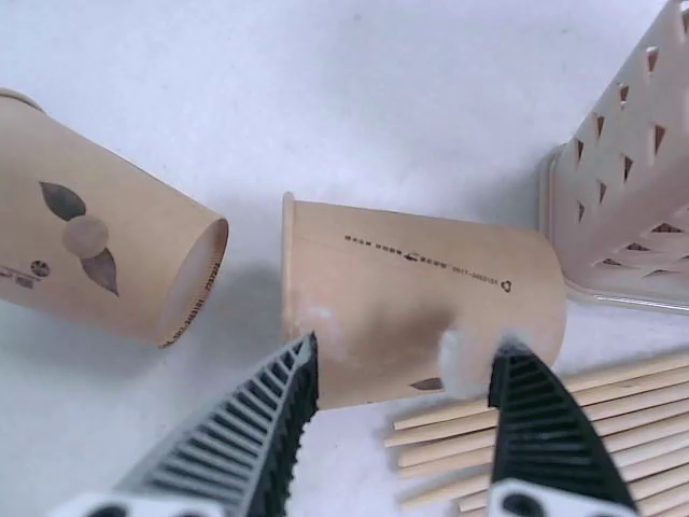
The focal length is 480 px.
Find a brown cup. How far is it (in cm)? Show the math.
Position in the image: (420, 280)
Opposite edges: (283, 301), (565, 301)
Apparent span = 565 - 283 = 282 px
Physical span: about 8.3 cm
Depth = focal length * physical span / apparent span = 480 * 8.3 / 282 = 14.1 cm
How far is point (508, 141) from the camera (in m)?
0.219
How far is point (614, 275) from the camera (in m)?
0.173
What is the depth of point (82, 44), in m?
0.238
